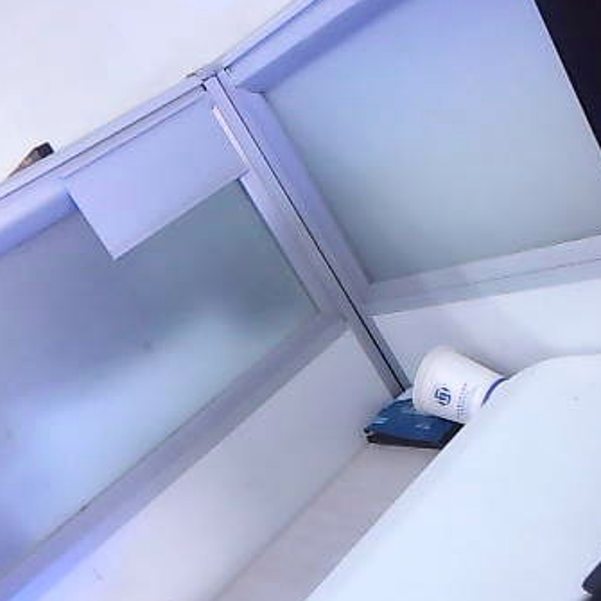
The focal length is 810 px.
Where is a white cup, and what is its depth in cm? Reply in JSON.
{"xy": [454, 390], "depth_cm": 80.6}
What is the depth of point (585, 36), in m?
0.460
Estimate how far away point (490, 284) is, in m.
0.781
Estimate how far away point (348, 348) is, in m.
0.953
